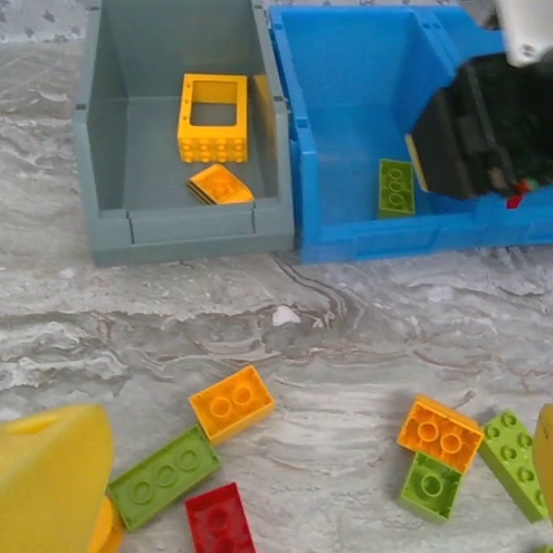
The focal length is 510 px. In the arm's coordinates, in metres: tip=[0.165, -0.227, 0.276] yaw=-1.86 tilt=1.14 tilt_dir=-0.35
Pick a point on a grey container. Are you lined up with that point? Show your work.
Grey container: at (108, 125)
Spot straight below the gripper: below the image
Offset right in the image: about -0.156 m
Offset up in the image: about 0.314 m
Image right, in the arm's axes = (cos(yaw), sin(yaw)) = (cos(-1.86), sin(-1.86)) = (-0.285, -0.958)
Image up, in the arm's axes = (-sin(yaw), cos(yaw)) = (0.958, -0.285)
Move = offset right * image right + offset up * image up = -0.156 * (-0.285, -0.958) + 0.314 * (0.958, -0.285) = (0.345, 0.060) m
Goal = tip + move = (0.165, -0.227) + (0.345, 0.060) = (0.510, -0.167) m
Distance to move = sqrt(0.345^2 + 0.060^2) = 0.350 m
Lined up (within 0.02 m)? 0.350 >= 0.02, so no
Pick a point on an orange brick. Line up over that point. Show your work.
Orange brick: at (220, 184)
Spot straight below the gripper: below the image
Offset right in the image: about -0.060 m
Offset up in the image: about 0.291 m
Image right, in the arm's axes = (cos(yaw), sin(yaw)) = (cos(-1.86), sin(-1.86)) = (-0.285, -0.958)
Image up, in the arm's axes = (-sin(yaw), cos(yaw)) = (0.958, -0.285)
Move = offset right * image right + offset up * image up = -0.060 * (-0.285, -0.958) + 0.291 * (0.958, -0.285) = (0.296, -0.025) m
Goal = tip + move = (0.165, -0.227) + (0.296, -0.025) = (0.461, -0.252) m
Distance to move = sqrt(0.296^2 + (-0.025)^2) = 0.297 m
Lined up already (within 0.02 m)? 0.297 >= 0.02, so no
